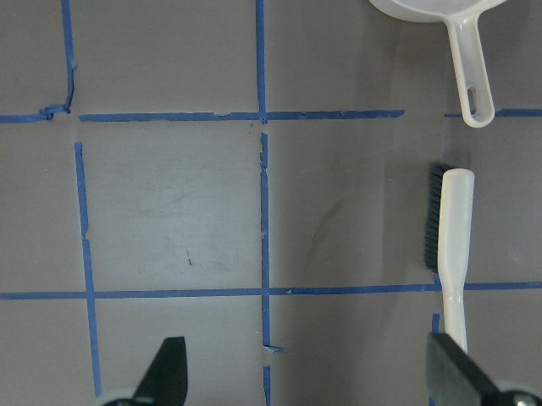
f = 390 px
The brush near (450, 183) lies to the gripper's right.
The brush lies at roughly 49.4 centimetres from the camera.
